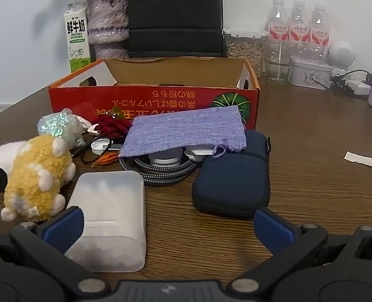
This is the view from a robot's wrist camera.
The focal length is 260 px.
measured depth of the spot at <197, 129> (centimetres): 30.4
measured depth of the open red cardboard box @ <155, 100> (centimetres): 36.5
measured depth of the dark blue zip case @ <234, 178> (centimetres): 24.4
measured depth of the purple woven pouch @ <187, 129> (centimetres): 30.4
